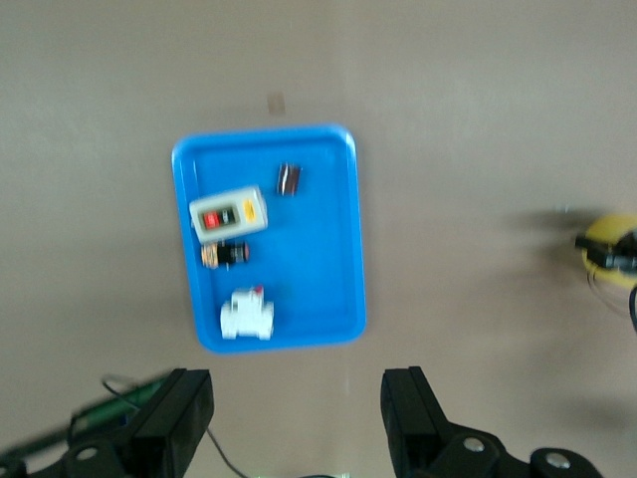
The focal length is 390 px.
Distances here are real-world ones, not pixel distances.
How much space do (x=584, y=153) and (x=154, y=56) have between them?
0.663 m

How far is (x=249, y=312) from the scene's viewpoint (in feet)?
1.908

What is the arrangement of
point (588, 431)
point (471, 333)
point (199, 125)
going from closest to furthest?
point (199, 125)
point (471, 333)
point (588, 431)

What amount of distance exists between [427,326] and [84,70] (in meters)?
0.648

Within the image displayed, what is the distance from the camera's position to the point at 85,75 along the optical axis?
543 mm

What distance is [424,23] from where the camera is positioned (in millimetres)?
551

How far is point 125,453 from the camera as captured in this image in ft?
0.374

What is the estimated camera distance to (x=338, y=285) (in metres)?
0.620

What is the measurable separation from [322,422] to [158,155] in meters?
0.513

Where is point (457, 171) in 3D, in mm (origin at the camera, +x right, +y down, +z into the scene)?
(210, -111, 595)

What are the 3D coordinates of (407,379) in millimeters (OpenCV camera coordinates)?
(33, 53, 150)

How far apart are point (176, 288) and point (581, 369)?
70.6 cm

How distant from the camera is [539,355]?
663 millimetres

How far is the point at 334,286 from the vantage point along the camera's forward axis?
62.0cm

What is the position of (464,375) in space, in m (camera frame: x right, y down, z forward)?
(0.247, 0.229, 0.663)

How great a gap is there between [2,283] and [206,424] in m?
0.630

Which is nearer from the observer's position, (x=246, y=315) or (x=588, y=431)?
(x=246, y=315)

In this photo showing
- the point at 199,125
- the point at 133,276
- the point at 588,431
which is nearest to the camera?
the point at 199,125

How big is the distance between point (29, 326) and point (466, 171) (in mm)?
731

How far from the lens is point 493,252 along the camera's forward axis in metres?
0.623

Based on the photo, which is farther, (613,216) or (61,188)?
(613,216)

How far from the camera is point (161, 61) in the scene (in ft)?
1.787
